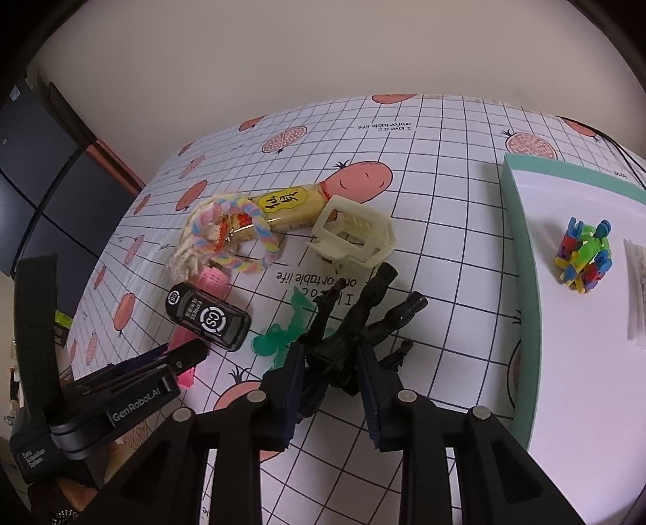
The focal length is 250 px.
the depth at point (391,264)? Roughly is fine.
16 cm

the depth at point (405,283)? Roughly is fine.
15 cm

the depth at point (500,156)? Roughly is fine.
17 cm

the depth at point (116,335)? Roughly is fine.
27 cm

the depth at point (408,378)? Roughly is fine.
13 cm

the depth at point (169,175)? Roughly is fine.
48 cm

